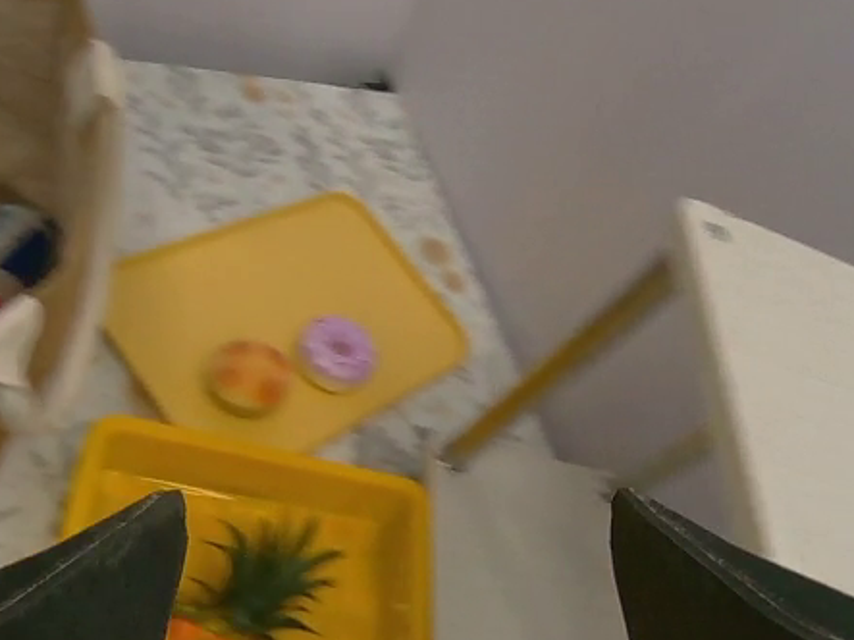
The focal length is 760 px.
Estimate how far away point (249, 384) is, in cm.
58.9
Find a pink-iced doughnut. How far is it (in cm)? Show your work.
Pixel: (336, 353)
Edge pixels: (297, 354), (376, 354)
Size in the image = 376 − 297 = 79 px
Real size ≈ 6.9 cm
Depth = focal length × real size / size in the image = 760 × 6.9 / 79 = 66.4 cm
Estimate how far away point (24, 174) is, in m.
0.545
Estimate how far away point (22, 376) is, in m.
0.315
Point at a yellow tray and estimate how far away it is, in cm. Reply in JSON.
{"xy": [251, 278], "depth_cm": 67.9}
